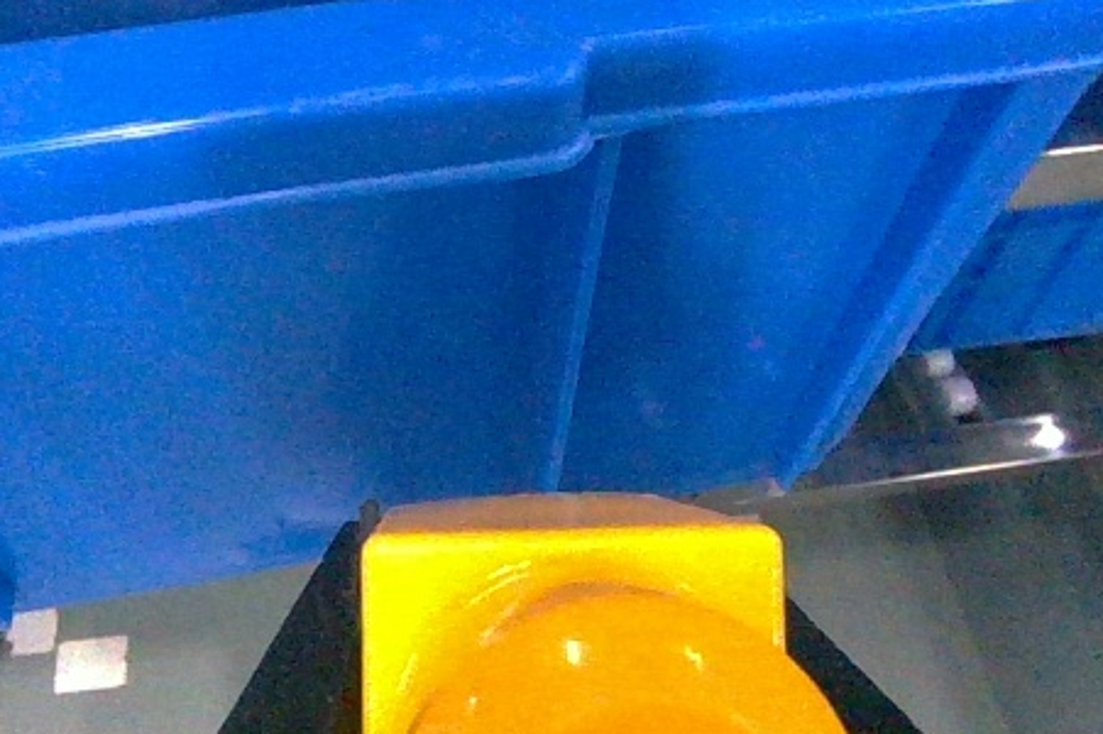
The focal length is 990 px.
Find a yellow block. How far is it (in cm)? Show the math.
Location: (593, 720)
Opposite edges: (365, 699), (825, 699)
Size in the image = 825 - 365 = 460 px
Actual size ~ 3.1 cm
Distance = focal length * actual size / size in the image = 990 * 3.1 / 460 = 6.7 cm
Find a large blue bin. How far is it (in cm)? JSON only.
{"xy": [607, 74], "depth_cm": 13.0}
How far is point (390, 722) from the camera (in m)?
0.069
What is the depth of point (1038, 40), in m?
0.141
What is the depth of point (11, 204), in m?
0.122
